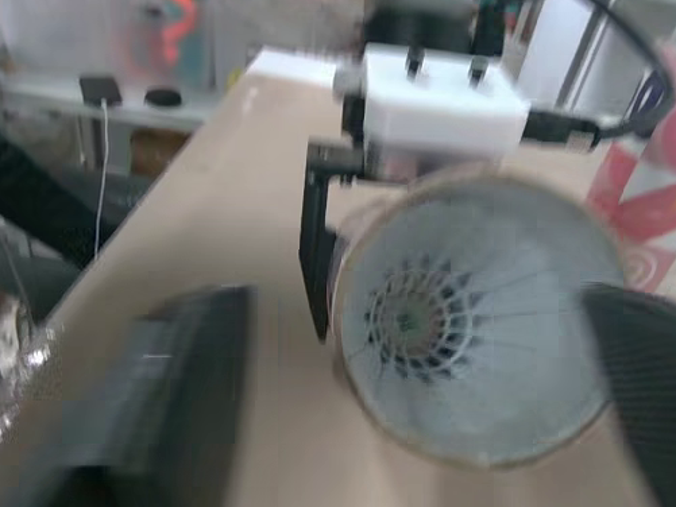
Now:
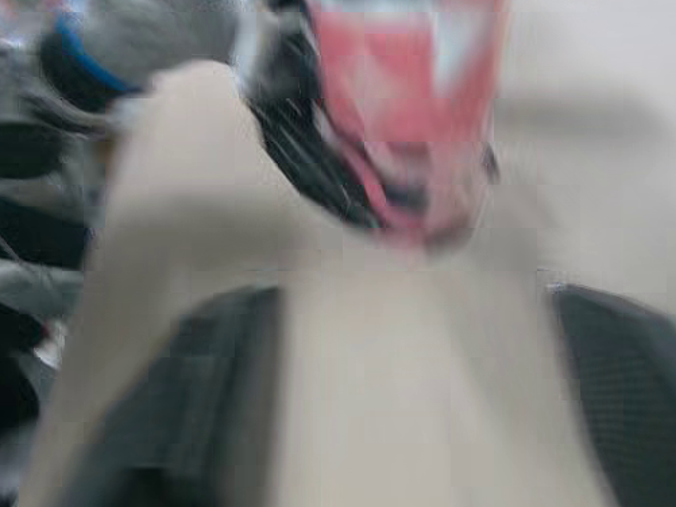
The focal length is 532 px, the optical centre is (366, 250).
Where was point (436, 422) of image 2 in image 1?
out of view
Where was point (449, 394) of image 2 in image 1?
out of view
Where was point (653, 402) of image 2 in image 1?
on the gripper
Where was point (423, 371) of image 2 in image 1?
out of view
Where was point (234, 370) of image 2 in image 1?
on the gripper
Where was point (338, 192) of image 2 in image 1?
moved
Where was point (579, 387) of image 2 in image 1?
on the gripper
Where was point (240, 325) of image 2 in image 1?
on the gripper
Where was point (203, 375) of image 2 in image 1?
on the gripper
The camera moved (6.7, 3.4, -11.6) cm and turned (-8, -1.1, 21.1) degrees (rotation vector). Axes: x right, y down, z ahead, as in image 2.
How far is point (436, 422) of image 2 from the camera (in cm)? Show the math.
Same point in image 1: out of view, so can't triangulate
Depth ~ 24.8 cm
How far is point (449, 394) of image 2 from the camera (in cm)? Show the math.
Same point in image 1: out of view, so can't triangulate
Depth ~ 25.9 cm
